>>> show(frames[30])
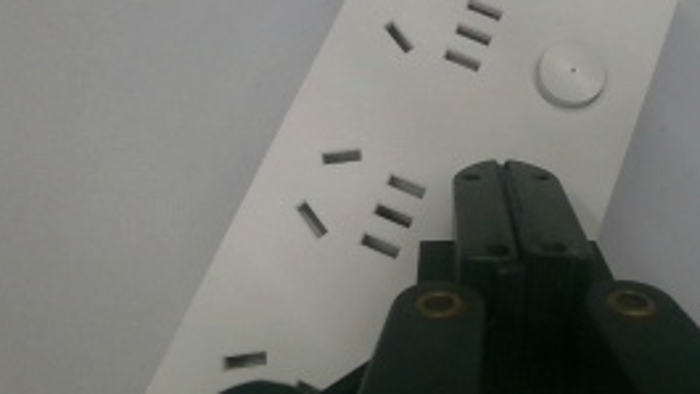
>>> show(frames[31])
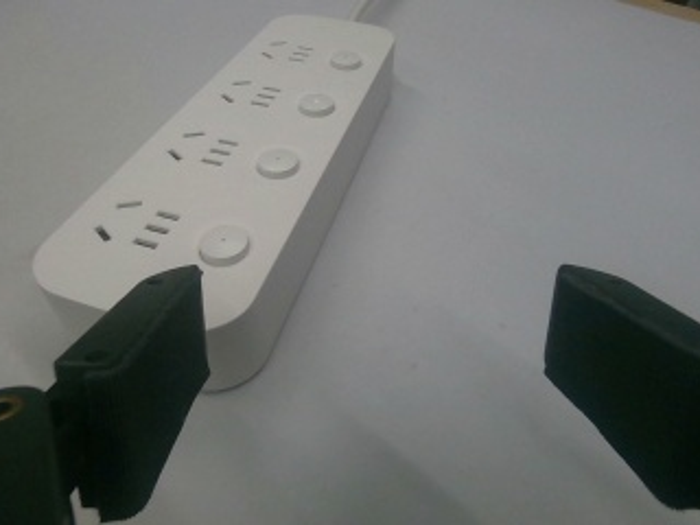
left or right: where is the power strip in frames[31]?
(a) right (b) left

b

